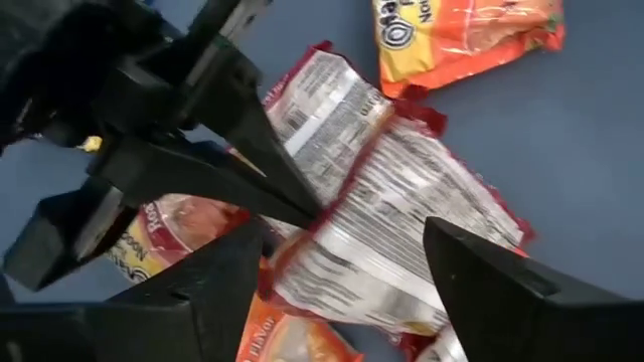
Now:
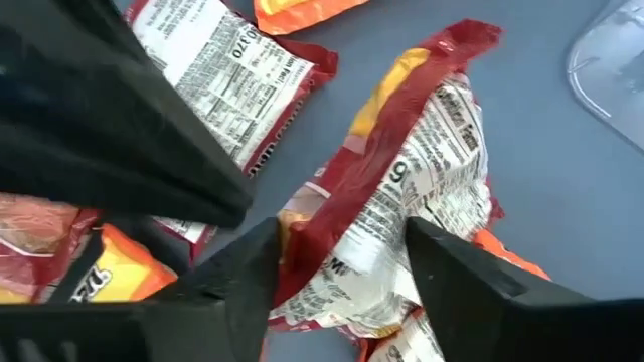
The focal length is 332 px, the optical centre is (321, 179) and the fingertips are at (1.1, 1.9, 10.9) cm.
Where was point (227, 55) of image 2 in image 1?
[356, 113]
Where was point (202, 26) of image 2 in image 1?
[338, 89]
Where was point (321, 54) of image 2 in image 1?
[432, 116]
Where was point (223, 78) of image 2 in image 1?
[351, 131]
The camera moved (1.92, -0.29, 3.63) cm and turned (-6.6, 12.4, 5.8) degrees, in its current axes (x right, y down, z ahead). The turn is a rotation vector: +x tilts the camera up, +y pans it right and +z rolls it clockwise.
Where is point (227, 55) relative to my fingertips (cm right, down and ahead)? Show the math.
Same point in image 1: (356, 113)
Lens distortion: small
With the camera's turn undone = (356, 113) rotated by (6.6, -12.4, -5.8) degrees = (275, 72)
Disparity in x = 275 - 227 = 48 px
Pixels from centre = 275 - 321 = -46 px
Depth = (focal length · move right - pixels from centre · move ahead) / disparity = (332 · 1.92 - (-46) · 3.63) / 48 = (637.44 - (-166.98)) / 48 = 804.42 / 48 = 16.8 cm
Right of the camera = (x - centre x) · depth / focal length = (227 - 321) · 16.8 / 332 = -4.8 cm
Down from the camera = (y - centre y) · depth / focal length = (55 - 179) · 16.8 / 332 = -6.3 cm
Offset = (right, down, depth) - fingertips = (-4.8, -6.3, 16.8) - (1.1, 1.9, 10.9) = (-5.9, -8.2, 5.9) cm
If I closed now, would that point be between the fingertips? no
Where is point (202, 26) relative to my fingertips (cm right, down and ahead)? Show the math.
Same point in image 1: (338, 89)
Lens distortion: small
With the camera's turn undone = (338, 89) rotated by (6.6, -12.4, -5.8) degrees = (253, 47)
Disparity in x = 253 - 202 = 51 px
Pixels from centre = 253 - 321 = -68 px
Depth = (focal length · move right - pixels from centre · move ahead) / disparity = (332 · 1.92 - (-68) · 3.63) / 51 = (637.44 - (-246.84)) / 51 = 884.28 / 51 = 17.3 cm
Right of the camera ≈ -6.3 cm
Down from the camera ≈ -8.1 cm
Offset = (right, down, depth) - fingertips = (-6.3, -8.1, 17.3) - (1.1, 1.9, 10.9) = (-7.4, -10.0, 6.4) cm
If I closed now, would that point be between the fingertips? no
